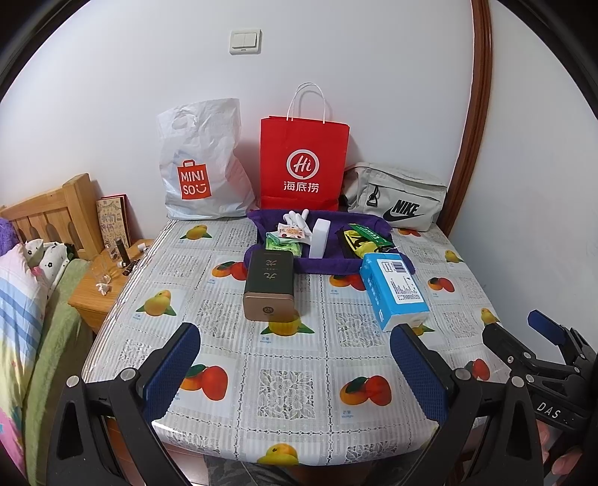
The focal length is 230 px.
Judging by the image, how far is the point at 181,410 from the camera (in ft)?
0.79

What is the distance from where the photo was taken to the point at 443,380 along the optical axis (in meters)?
0.06

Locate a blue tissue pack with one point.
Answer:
(394, 290)

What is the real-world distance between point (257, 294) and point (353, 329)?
0.18 m

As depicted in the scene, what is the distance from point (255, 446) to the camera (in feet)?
0.72

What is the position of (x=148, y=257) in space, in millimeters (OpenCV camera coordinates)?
(-354, -6, 473)

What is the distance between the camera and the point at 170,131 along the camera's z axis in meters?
0.43

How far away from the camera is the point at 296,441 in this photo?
9.12 inches

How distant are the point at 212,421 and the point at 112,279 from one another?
2.181 ft

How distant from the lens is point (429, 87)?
1.655ft

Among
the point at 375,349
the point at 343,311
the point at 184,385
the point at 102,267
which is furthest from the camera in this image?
the point at 102,267

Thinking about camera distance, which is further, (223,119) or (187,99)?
(187,99)

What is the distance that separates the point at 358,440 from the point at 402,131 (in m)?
0.82

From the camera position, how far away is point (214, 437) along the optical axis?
0.726ft

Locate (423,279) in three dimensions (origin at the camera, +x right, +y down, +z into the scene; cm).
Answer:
(31.5, 4.8, 50.1)

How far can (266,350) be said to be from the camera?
1.112 ft

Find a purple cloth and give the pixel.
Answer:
(321,264)

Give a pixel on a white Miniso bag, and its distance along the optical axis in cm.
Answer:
[200, 165], 47.7 cm

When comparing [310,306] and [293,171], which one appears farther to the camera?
[293,171]

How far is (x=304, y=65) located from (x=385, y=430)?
33.36 inches

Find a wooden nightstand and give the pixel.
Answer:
(90,298)

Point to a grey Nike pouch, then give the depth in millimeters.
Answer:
(396, 200), 616 millimeters

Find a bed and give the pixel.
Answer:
[22,299]
